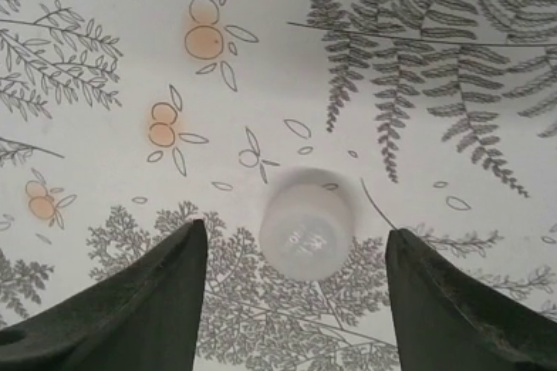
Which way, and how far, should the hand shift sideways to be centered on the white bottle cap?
right: 0.4 cm
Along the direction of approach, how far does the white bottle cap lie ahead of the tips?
around 2.3 cm
